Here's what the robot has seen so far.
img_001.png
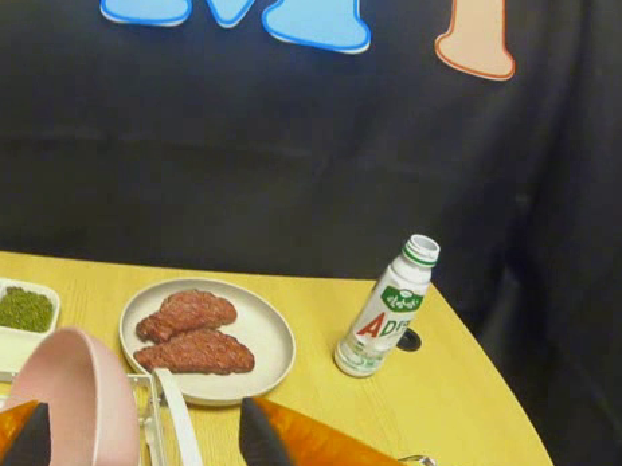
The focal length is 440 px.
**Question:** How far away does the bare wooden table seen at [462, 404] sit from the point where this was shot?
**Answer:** 52.4 cm

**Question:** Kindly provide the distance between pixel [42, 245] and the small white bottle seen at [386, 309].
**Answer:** 48.5 cm

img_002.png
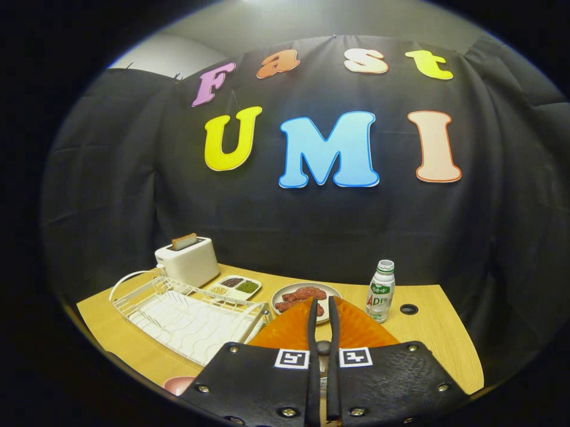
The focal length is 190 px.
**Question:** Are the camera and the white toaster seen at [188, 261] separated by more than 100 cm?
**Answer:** no

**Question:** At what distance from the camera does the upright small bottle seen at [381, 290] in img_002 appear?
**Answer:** 34.6 cm

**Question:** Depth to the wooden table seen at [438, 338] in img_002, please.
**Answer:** 24.8 cm

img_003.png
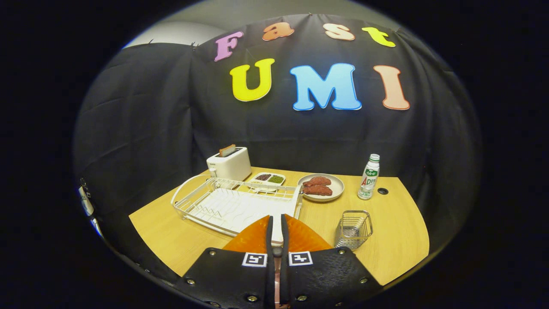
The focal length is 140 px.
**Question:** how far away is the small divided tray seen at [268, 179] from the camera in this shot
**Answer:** 67.8 cm

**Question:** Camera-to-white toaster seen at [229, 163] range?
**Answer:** 59.9 cm

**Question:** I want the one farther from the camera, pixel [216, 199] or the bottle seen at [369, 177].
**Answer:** pixel [216, 199]

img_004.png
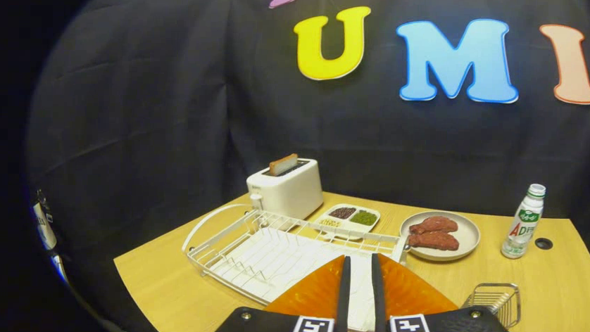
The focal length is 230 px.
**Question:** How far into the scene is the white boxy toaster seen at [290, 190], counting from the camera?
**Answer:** 62.4 cm

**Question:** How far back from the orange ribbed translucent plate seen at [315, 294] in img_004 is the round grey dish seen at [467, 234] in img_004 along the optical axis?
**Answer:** 33.2 cm

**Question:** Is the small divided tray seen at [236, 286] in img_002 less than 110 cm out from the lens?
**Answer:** yes

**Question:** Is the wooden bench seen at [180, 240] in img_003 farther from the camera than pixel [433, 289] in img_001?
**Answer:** no

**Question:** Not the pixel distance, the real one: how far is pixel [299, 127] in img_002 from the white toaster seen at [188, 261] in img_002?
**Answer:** 66.0 cm

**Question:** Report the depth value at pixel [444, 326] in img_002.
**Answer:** 27.9 cm

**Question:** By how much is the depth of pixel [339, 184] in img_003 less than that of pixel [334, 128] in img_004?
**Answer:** 22.3 cm

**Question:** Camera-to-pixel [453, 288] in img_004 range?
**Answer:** 29.7 cm

